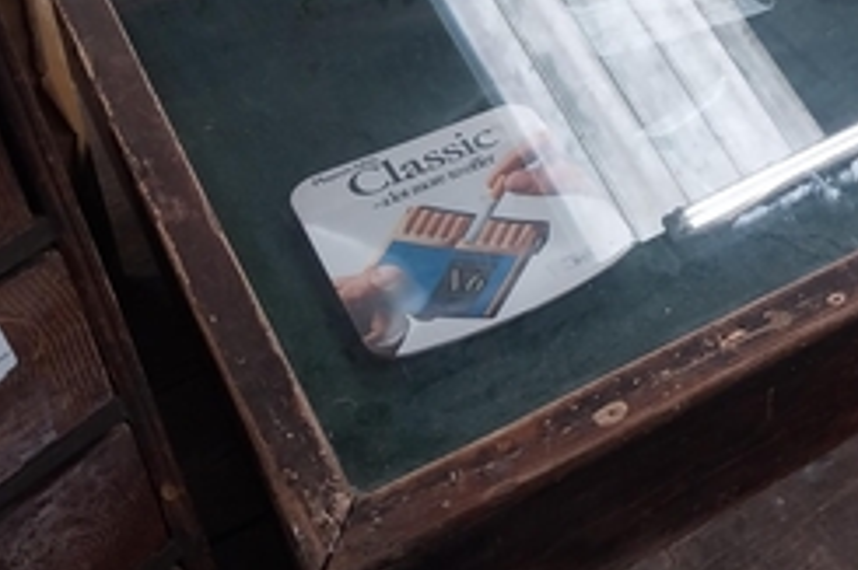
Okay, the surface at column 323, row 501 versus the classic advertisement card at column 457, row 229: which one's closer to the camera? Answer in a sentence.
That would be the surface at column 323, row 501.

Okay, the surface at column 40, row 358 versus the surface at column 632, row 229: which one's closer to the camera? Answer in a sentence.
That would be the surface at column 40, row 358.

How far does the wooden display cabinet at column 702, row 89 lie from the point of view of this shot? Answer in a sentence.
Its depth is about 1.228 meters.

